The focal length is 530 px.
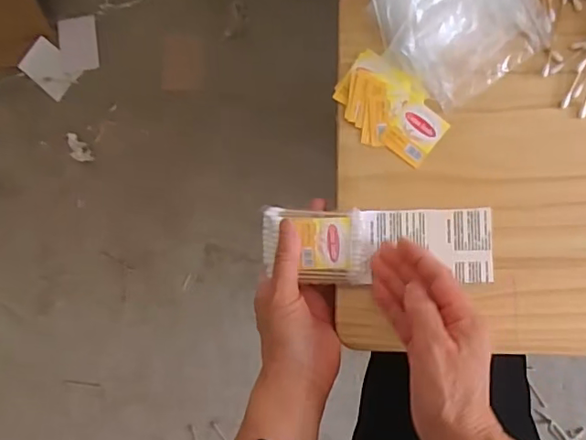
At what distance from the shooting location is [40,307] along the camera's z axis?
1.006 metres

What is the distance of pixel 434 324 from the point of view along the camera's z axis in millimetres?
334

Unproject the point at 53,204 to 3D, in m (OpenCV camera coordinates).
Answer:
(-0.438, -0.027, 0.993)

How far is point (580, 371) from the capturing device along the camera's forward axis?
0.826 metres

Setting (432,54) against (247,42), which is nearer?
(432,54)

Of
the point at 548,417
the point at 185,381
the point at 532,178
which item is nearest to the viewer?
the point at 532,178

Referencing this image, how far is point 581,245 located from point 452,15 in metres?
0.199

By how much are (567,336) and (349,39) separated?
290mm

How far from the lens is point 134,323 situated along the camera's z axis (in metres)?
0.961

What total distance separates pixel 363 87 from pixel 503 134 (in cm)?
11.5

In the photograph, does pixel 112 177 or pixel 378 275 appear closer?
pixel 378 275

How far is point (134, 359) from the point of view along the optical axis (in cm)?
95.8

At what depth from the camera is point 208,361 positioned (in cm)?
93.2

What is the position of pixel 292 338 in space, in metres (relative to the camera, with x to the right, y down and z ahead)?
(0.000, 0.084, 0.374)

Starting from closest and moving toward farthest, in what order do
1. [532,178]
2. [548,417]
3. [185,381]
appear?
[532,178]
[548,417]
[185,381]

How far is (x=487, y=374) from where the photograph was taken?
0.332m

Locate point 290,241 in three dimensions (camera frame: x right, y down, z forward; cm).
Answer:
(-0.2, 1.6, 39.6)

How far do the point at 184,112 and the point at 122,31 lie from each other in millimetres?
188

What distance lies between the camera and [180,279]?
960 mm

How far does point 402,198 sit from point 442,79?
97mm

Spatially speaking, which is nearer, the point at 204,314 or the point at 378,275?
the point at 378,275

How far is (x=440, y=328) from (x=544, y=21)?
0.831 feet

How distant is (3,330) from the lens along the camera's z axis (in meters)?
1.006
